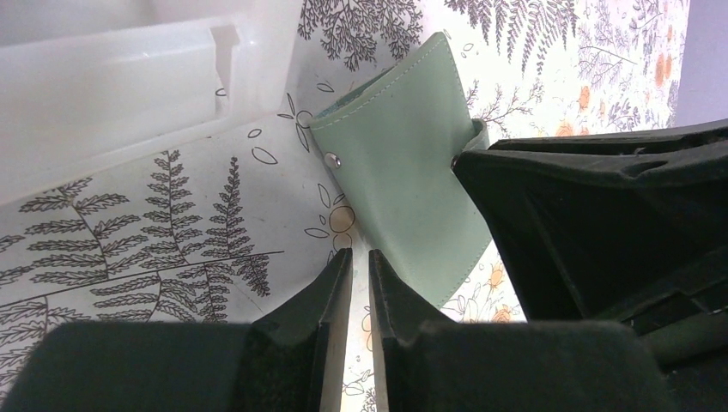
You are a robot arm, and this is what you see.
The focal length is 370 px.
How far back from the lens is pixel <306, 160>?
It's 13.6 cm away.
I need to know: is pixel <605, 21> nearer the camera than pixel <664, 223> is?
no
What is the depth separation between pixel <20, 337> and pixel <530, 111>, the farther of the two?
The gap is 15.2 cm.
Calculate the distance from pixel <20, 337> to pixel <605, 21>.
My estimate is 40.9 cm.
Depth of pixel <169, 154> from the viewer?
Around 10.6 cm.
